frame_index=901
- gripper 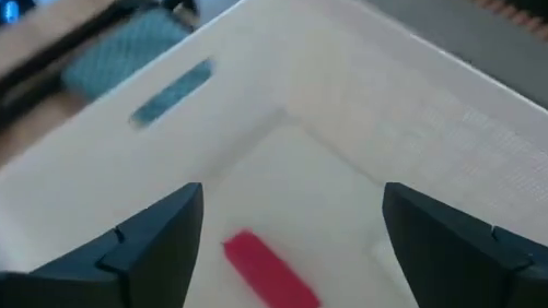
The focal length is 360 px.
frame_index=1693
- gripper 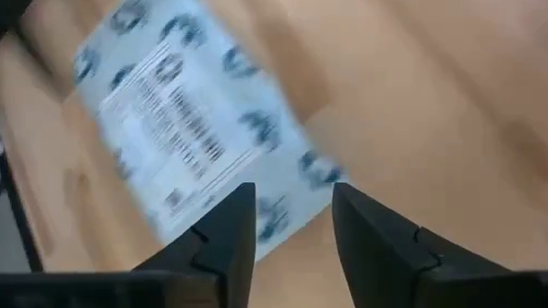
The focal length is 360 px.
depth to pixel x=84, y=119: 32cm
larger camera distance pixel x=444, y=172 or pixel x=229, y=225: pixel x=444, y=172
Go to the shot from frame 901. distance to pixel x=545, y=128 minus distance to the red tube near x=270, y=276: -13cm
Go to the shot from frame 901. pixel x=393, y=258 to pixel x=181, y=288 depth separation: 30cm
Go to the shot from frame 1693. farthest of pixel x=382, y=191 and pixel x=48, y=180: pixel x=48, y=180
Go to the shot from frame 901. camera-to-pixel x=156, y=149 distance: 31cm
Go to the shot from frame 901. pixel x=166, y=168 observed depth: 33cm
